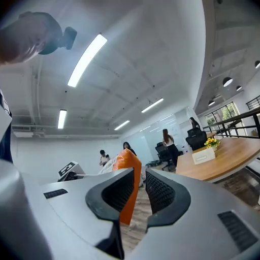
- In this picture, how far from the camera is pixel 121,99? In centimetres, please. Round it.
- 372 centimetres
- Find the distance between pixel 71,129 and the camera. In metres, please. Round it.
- 3.53 metres
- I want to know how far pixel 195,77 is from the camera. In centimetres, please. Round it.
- 142 centimetres
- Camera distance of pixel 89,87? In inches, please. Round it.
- 99 inches
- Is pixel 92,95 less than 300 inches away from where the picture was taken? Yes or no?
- yes
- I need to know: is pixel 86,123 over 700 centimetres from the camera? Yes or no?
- no
